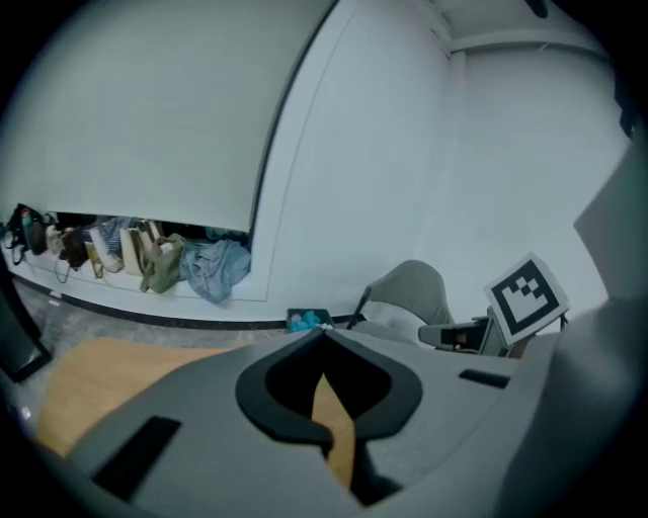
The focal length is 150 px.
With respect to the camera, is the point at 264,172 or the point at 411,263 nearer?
the point at 264,172

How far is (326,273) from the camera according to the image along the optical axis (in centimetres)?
97.6

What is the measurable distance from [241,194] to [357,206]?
0.663 m

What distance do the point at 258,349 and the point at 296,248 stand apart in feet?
2.507

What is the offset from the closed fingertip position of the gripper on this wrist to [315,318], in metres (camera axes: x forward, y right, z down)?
(0.762, -0.058, 0.322)

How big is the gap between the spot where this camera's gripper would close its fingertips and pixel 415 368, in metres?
0.066

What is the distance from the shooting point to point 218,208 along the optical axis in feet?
2.397

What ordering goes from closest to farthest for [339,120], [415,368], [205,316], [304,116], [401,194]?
1. [415,368]
2. [304,116]
3. [339,120]
4. [205,316]
5. [401,194]

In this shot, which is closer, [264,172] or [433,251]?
[264,172]

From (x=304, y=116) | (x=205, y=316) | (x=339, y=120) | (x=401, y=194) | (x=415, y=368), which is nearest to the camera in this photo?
(x=415, y=368)

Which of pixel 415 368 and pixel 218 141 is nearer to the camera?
pixel 415 368

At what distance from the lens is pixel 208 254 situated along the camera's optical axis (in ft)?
2.482

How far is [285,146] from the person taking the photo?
586 millimetres

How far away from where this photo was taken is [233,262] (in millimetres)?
801

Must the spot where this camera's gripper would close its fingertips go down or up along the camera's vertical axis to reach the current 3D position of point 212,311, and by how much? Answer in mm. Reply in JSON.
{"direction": "down", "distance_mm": 278}

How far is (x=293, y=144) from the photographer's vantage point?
595 millimetres

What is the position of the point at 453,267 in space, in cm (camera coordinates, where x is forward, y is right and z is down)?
(85.3, 87.0, 8.4)

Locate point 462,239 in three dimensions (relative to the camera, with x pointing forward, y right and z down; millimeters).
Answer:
(807, 912, -105)

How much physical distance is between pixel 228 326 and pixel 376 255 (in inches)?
44.31

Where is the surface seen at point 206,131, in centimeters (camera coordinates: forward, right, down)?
(53.0, -59.6, -63.1)

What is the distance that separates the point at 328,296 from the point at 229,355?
1040mm

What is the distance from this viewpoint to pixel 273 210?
2.248 ft

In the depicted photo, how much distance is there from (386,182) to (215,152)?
985 mm

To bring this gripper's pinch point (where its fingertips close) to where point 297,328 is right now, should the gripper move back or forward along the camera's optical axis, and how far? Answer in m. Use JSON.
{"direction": "forward", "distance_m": 0.633}

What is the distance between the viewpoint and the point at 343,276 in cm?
104.5

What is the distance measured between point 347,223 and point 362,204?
0.144 metres

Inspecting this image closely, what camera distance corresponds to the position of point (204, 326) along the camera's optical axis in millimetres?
774
